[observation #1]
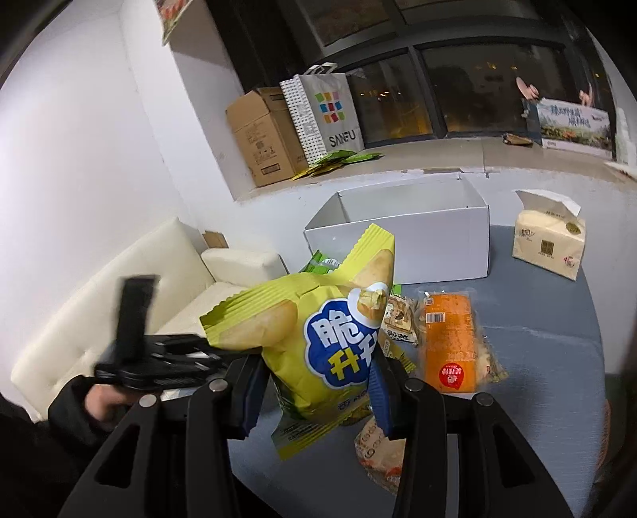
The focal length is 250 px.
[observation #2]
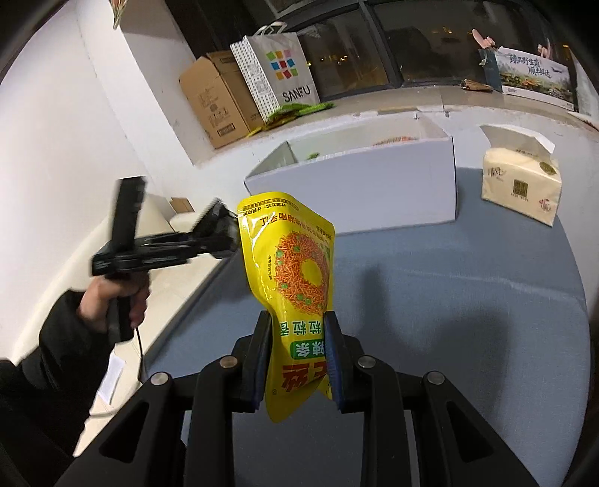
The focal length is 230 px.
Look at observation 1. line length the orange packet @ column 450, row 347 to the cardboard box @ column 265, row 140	36 in
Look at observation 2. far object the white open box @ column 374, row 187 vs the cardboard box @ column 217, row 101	the cardboard box
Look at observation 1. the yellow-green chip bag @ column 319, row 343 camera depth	4 in
